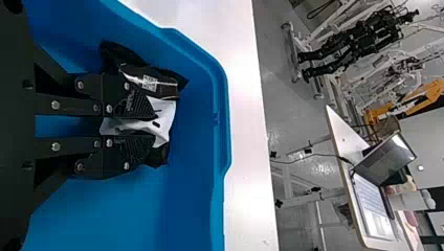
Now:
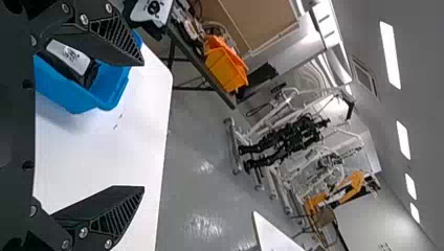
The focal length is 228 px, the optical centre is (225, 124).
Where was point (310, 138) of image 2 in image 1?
[386, 38]
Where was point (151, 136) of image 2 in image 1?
[242, 14]
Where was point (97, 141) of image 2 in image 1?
[204, 10]
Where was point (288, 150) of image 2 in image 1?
[355, 54]
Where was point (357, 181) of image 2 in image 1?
[435, 90]
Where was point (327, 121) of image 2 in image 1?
[414, 14]
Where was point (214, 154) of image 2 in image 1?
[273, 62]
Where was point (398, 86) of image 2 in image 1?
out of view
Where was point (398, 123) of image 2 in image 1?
out of view
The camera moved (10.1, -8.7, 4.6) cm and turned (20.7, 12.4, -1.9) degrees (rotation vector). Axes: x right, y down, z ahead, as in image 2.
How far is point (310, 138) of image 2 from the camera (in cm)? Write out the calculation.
Same point in image 1: (386, 38)
Lens distortion: small
With the camera's turn undone = (386, 38) rotated by (-20.7, -12.4, 1.9) degrees = (315, 132)
Disparity in y = 132 - 138 = -6 px, too small to triangulate
Depth ≈ 316.8 cm
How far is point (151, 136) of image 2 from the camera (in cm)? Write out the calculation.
Same point in image 1: (242, 14)
Lens distortion: small
With the camera's turn undone = (242, 14) rotated by (-20.7, -12.4, 1.9) degrees = (195, 103)
Disparity in x = 195 - 151 = 44 px
Pixels from centre = 195 - 225 = -30 px
Depth = (focal length × move right - pixels from centre × move ahead) / disparity = (228 × 10.1 - (-30) × 4.6) / 44 = (2302.8 - (-138)) / 44 = 2440.8 / 44 = 55.5 cm
